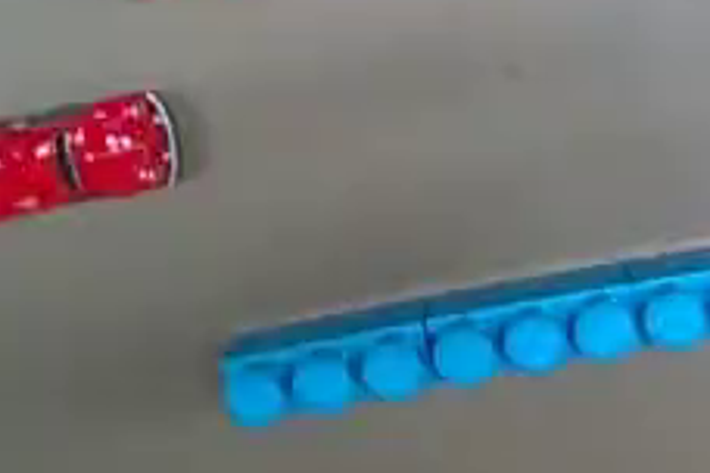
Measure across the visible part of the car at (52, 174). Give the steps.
Real span ~ 4.0 cm
Opposite edges: (41, 117), (58, 206)
Apparent span = sqrt((58 - 41)**2 + (206 - 117)**2) = 91 px
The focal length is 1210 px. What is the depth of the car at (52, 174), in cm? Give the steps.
Distance from the camera = focal length * real span / apparent span = 1210 * 4.0 / 91 = 53.2 cm
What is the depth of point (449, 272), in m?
0.58
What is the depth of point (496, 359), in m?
0.53
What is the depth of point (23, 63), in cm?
55.5
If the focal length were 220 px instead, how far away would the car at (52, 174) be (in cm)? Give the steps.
Distance from the camera = focal length * real span / apparent span = 220 * 4.0 / 91 = 9.7 cm
